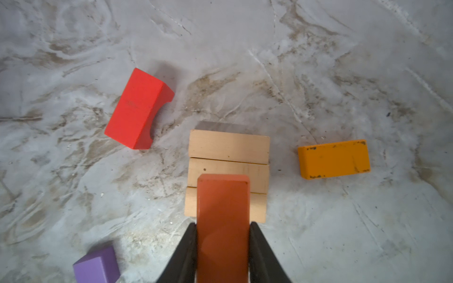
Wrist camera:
- To slide the red-orange oblong block at [223, 208] toward the orange block at [335, 159], which way should I push it, right or left, from the camera's view?
- Right.
- If the wrist camera were rolled a half turn about its viewing axis before the shot, which side of the orange block at [335, 159] would the red-orange oblong block at [223, 208] appear on, left or right?
- Right.
- Scanning the photo bottom row first and moving up, which gets encountered earlier, the orange block at [335, 159] or the red-orange oblong block at [223, 208]?
- The red-orange oblong block.
- Picture a shutter sliding up over the image from the bottom. Which gets covered first: the orange block at [335, 159] or the red-orange oblong block at [223, 208]?
- The red-orange oblong block.
